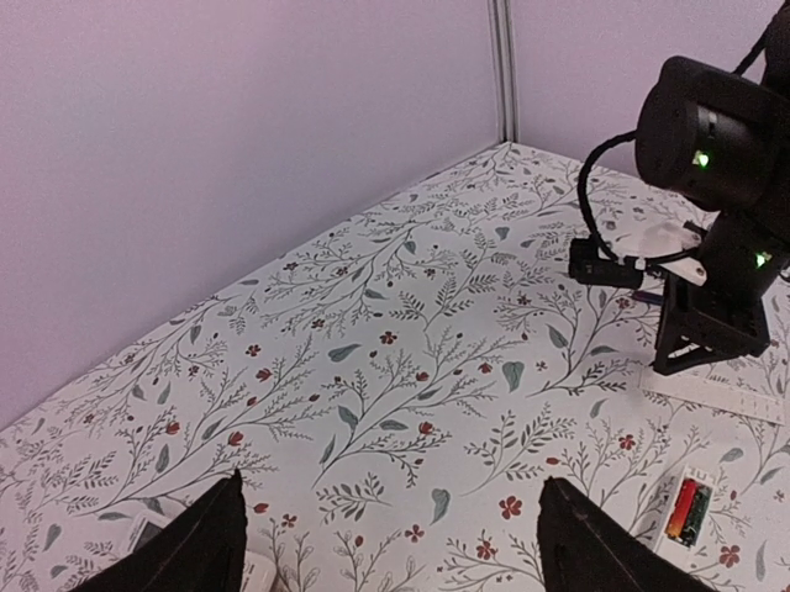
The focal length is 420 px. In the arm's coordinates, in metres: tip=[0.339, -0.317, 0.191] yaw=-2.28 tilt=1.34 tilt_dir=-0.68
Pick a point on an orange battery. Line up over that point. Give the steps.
Orange battery: pixel (684, 502)
Going straight down, the gripper lands: below the image
Error right in the image: about 0.171 m
Error up in the image: about 0.034 m
Image right, in the arm's axes = (cos(yaw), sin(yaw)) = (cos(-2.28), sin(-2.28)) = (-0.651, -0.759)
Image up, in the arm's axes = (-sin(yaw), cos(yaw)) = (0.759, -0.651)
Move = error right * image right + error up * image up = 0.171 * (-0.651, -0.759) + 0.034 * (0.759, -0.651) = (-0.086, -0.152) m
Target = tip + move = (0.339, -0.317) + (-0.086, -0.152) = (0.253, -0.469) m
Distance to move = sqrt((-0.086)^2 + (-0.152)^2) = 0.175 m
Already lined up (within 0.02 m)? 0.175 >= 0.02, so no
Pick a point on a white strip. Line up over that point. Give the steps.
White strip: pixel (686, 387)
Going straight down, the gripper lands: below the image
Error right in the image: about 0.230 m
Error up in the image: about 0.136 m
Image right, in the arm's axes = (cos(yaw), sin(yaw)) = (cos(-2.28), sin(-2.28)) = (-0.651, -0.759)
Image up, in the arm's axes = (-sin(yaw), cos(yaw)) = (0.759, -0.651)
Move = error right * image right + error up * image up = 0.230 * (-0.651, -0.759) + 0.136 * (0.759, -0.651) = (-0.047, -0.263) m
Target = tip + move = (0.339, -0.317) + (-0.047, -0.263) = (0.292, -0.580) m
Distance to move = sqrt((-0.047)^2 + (-0.263)^2) = 0.267 m
Already lined up (within 0.02 m)? 0.267 >= 0.02, so no
